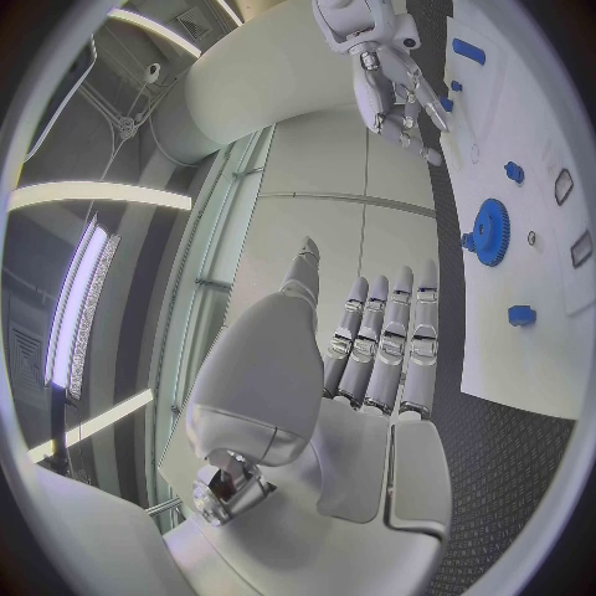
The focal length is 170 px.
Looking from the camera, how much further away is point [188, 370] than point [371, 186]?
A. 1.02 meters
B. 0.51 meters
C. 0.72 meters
B
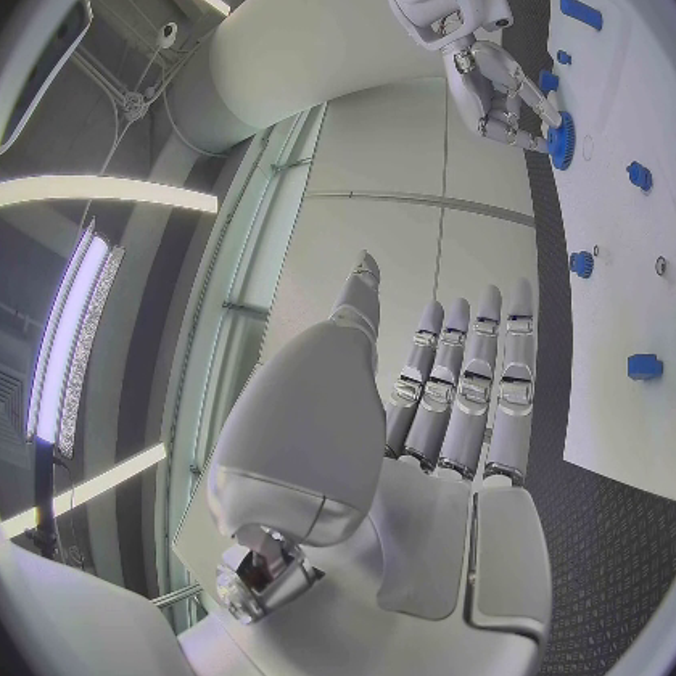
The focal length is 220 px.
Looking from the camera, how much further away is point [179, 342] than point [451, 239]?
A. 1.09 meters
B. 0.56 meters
B
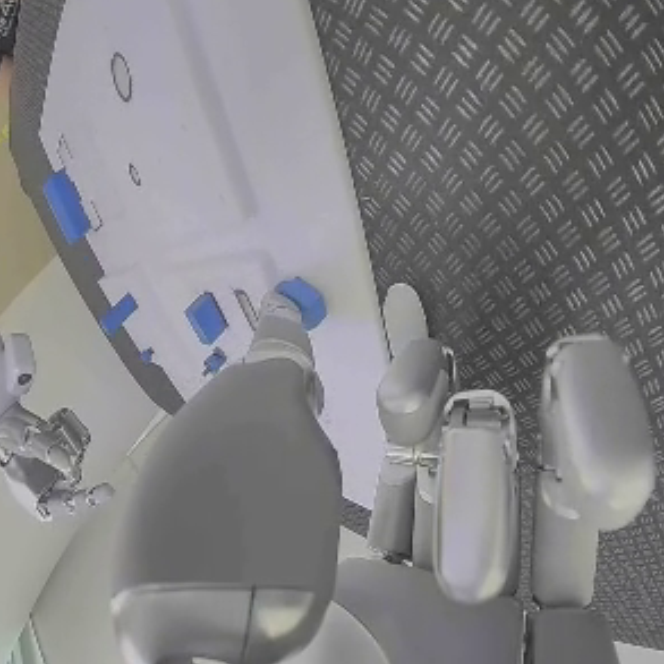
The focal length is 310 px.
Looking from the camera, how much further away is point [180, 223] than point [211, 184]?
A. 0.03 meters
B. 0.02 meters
A
